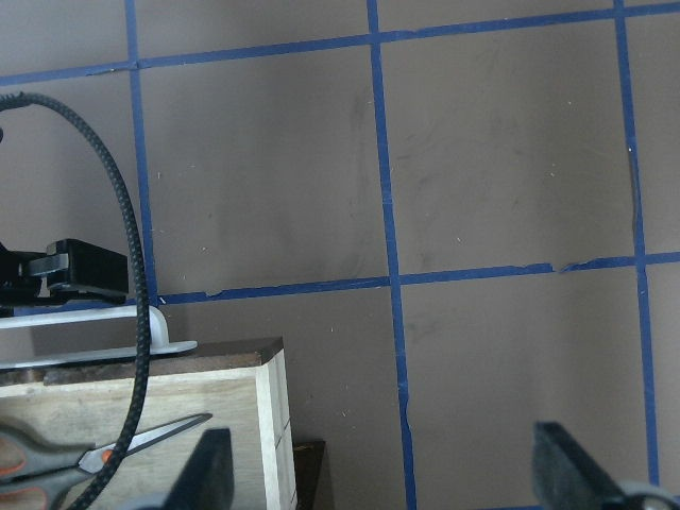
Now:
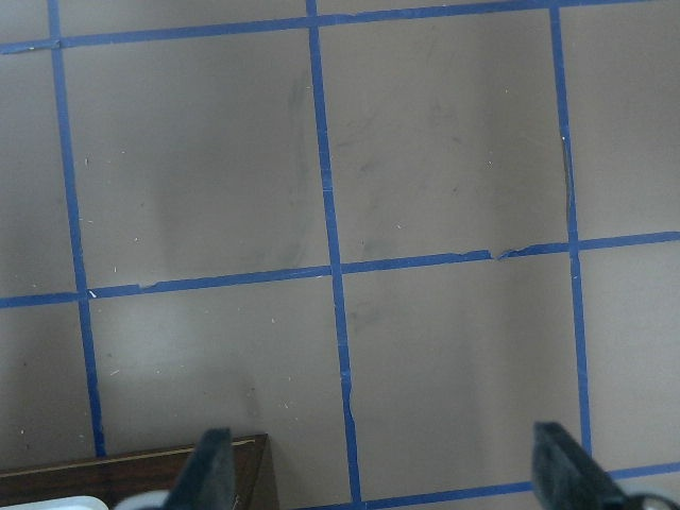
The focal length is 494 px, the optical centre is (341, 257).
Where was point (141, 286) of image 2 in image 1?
[208, 293]
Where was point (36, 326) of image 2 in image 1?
[110, 330]
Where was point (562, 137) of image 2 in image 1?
[628, 148]
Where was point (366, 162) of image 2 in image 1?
[425, 174]
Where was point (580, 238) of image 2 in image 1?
[648, 252]
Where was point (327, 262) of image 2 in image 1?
[386, 273]
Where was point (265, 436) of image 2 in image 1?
[322, 443]
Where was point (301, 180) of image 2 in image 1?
[361, 192]
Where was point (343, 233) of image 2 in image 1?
[402, 244]
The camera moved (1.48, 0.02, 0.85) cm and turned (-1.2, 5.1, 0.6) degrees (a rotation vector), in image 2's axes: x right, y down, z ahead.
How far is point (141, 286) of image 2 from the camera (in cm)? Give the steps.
Match in image 1: (208, 293)
Lens distortion: small
Corrected for the turn = (208, 293) rotated by (1.2, -5.1, -0.6) degrees = (160, 285)
Parallax in x = 160 − 141 = 19 px
Pixels from centre = 160 − 341 = -181 px
Depth = (focal length × move right − pixels from centre × move ahead) ÷ parallax = (494 × 1.48 − (-181) × 0.85) ÷ 19 = (731.12 − (-153.85)) ÷ 19 = 884.97 ÷ 19 = 46.6 cm
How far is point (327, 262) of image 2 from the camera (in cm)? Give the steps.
Match in image 1: (386, 273)
Lens distortion: small
Corrected for the turn = (386, 273) rotated by (1.2, -5.1, -0.6) degrees = (342, 262)
Parallax in x = 342 − 327 = 15 px
Pixels from centre = 342 − 341 = 1 px
Depth = (focal length × move right − pixels from centre × move ahead) ÷ parallax = (494 × 1.48 − 1 × 0.85) ÷ 15 = (731.12 − 0.85) ÷ 15 = 730.27 ÷ 15 = 48.7 cm
